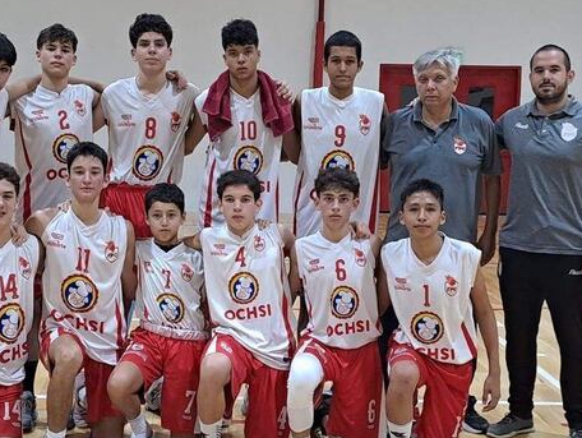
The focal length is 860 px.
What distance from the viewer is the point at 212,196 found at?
4.21 m

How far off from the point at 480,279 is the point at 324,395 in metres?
1.04

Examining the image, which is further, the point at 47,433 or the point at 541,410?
the point at 541,410

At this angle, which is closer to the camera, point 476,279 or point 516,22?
point 476,279

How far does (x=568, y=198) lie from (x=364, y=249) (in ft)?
3.18

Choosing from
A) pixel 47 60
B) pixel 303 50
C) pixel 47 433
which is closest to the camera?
pixel 47 433

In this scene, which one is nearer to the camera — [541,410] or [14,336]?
[14,336]

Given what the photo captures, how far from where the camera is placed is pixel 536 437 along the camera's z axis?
4212 mm

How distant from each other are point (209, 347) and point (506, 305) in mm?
1445

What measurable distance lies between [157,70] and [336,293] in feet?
4.59

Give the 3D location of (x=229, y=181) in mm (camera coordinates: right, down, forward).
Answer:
(-270, -161, 3716)

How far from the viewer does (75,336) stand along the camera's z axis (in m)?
3.66

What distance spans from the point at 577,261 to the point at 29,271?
2.43 metres

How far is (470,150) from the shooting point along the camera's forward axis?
12.7 ft

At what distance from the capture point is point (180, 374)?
12.0ft

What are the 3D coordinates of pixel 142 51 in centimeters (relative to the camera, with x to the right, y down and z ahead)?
(-71, -80, 404)

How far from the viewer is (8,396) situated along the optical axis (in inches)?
140

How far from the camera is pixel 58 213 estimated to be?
3774 mm

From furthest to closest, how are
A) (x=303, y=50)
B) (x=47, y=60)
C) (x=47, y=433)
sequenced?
(x=303, y=50)
(x=47, y=60)
(x=47, y=433)

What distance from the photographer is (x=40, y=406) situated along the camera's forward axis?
4.36m

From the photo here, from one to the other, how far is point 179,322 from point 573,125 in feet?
6.47

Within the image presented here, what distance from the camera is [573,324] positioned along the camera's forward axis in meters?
4.01

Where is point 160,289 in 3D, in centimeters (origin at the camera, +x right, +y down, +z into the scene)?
(-59, 31, 381)
